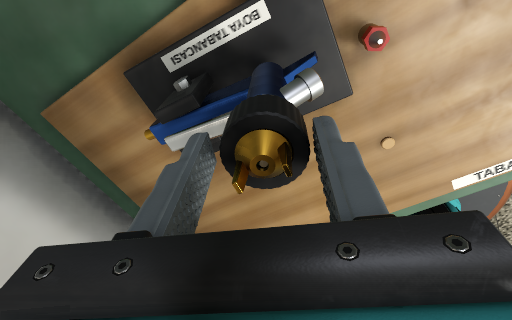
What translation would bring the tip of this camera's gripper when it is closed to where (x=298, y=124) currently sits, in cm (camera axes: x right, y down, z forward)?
(1.7, -0.6, -2.3)

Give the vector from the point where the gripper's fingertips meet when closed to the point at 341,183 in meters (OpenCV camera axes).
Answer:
(0.026, 0.018, -0.058)

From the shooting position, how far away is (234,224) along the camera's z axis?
40.4cm

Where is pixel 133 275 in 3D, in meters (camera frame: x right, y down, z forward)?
(-0.027, 0.026, 0.062)

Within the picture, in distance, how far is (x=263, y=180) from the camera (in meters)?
0.15

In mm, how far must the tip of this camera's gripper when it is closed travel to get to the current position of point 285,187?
217

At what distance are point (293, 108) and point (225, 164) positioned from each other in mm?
45

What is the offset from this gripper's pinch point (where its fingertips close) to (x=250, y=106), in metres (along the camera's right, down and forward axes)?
(-0.006, -0.015, -0.018)

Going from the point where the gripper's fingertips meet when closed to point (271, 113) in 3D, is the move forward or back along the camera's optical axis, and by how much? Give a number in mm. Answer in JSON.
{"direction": "back", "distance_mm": 26}

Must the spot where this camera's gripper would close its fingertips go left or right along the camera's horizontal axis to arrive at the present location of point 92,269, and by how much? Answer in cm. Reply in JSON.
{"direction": "left", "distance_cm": 4.1}

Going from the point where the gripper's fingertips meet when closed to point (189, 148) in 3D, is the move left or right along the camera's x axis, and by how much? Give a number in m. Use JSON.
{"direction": "left", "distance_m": 0.036}

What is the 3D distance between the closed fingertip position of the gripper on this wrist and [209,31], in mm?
153

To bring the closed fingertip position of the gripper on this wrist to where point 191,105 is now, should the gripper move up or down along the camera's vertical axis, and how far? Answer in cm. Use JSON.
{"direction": "up", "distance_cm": 3.4}

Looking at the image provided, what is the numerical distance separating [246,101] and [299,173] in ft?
0.15

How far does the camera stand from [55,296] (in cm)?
6.1

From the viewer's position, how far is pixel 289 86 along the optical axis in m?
0.18

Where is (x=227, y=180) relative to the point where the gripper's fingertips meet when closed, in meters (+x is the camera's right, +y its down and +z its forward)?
(-0.040, 0.037, 0.209)

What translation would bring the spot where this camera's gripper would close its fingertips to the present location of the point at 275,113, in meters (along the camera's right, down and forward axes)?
(0.006, -0.010, -0.026)

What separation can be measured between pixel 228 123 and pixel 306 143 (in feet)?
0.13

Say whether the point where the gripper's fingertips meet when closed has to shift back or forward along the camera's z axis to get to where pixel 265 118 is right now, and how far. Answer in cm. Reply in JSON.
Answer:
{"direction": "back", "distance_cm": 2.6}
